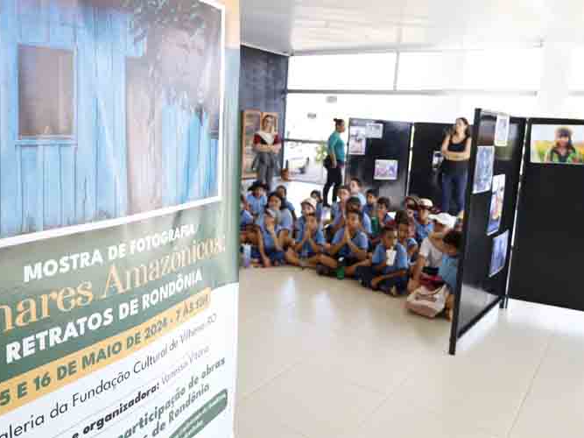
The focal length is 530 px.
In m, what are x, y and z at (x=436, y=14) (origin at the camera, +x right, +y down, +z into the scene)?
(1.98, -2.80, 7.37)

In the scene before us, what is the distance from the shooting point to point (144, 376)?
1394 mm

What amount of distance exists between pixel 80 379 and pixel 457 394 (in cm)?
261

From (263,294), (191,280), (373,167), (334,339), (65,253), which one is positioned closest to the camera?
(65,253)

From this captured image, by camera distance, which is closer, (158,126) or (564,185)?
(158,126)

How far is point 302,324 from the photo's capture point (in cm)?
421

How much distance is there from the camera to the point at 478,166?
3608 millimetres

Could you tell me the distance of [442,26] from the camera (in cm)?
821

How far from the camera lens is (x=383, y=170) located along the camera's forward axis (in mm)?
8136

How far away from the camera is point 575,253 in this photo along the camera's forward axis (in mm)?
4331

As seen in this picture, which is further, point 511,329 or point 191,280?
point 511,329

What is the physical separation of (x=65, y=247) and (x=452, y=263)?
3.75 metres

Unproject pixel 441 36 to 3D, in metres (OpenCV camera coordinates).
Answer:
(2.53, -3.08, 9.08)

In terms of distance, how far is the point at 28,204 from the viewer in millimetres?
1015

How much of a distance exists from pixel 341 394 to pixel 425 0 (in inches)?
206

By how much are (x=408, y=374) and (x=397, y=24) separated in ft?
20.8

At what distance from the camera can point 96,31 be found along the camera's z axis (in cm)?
110

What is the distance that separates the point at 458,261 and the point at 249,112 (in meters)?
8.20

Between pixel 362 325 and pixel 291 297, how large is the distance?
84 cm

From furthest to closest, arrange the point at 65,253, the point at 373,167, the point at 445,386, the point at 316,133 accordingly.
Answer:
the point at 316,133, the point at 373,167, the point at 445,386, the point at 65,253

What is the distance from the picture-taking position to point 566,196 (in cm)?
429

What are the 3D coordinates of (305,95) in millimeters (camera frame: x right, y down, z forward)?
(302, -2874, 12401)

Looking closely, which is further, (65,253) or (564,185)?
(564,185)
